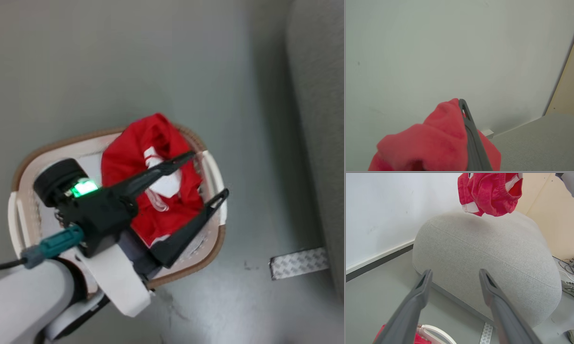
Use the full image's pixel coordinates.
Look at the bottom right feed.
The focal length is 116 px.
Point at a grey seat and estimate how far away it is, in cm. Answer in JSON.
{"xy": [486, 251], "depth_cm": 36.8}
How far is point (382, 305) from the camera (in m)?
0.466
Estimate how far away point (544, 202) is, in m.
1.233
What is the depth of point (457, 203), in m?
0.986
